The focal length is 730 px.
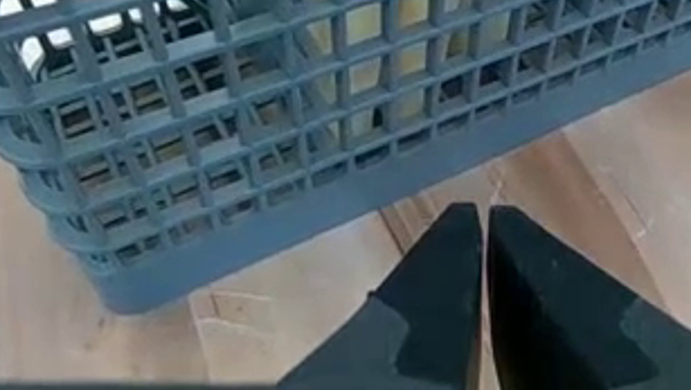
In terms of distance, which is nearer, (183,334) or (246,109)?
(246,109)

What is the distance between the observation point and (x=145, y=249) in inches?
6.70

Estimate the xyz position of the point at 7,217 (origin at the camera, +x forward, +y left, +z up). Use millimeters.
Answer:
(202, 87, -5)

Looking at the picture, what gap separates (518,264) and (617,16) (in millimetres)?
124

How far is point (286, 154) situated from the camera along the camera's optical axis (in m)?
0.171

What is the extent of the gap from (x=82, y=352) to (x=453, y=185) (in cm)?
9.9

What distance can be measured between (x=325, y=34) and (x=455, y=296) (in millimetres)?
87

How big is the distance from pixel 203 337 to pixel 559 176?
0.101m

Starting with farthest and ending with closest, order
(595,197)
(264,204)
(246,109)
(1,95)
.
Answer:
(595,197)
(264,204)
(246,109)
(1,95)

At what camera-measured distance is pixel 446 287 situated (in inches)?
3.03

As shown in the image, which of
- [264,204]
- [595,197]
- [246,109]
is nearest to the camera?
[246,109]

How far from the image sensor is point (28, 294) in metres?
0.188

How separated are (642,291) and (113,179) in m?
0.125

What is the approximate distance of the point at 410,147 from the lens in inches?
7.25

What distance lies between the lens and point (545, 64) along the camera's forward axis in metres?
0.182

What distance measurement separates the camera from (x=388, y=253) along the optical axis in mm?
188

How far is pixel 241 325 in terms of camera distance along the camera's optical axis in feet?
0.587

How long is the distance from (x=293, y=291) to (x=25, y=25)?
93 mm

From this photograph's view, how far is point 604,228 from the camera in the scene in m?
0.189

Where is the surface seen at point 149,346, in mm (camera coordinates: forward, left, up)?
(177, 44, -34)

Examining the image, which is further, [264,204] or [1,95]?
[264,204]

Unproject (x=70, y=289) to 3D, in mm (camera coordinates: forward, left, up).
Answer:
(188, 66, -22)

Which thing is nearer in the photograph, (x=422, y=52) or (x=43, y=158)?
(x=43, y=158)
